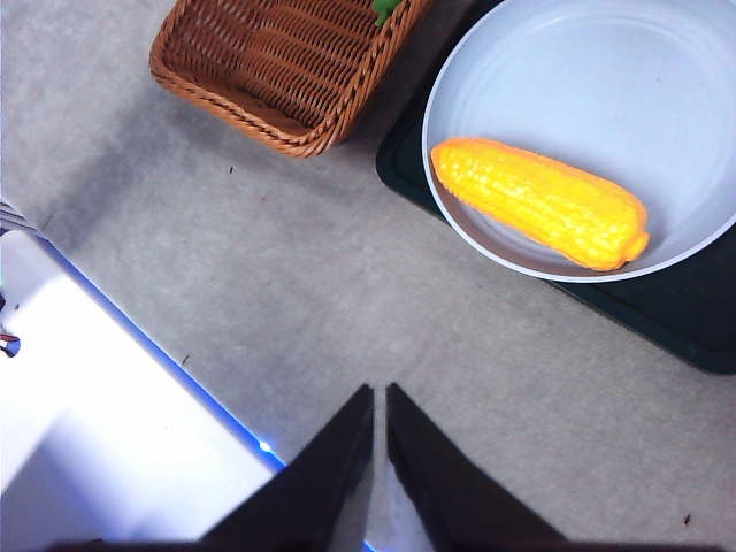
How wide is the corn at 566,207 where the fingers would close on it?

1.8 inches.

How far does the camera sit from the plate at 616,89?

12.9 inches.

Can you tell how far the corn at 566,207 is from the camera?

11.2 inches.

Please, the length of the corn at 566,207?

5.3 inches.

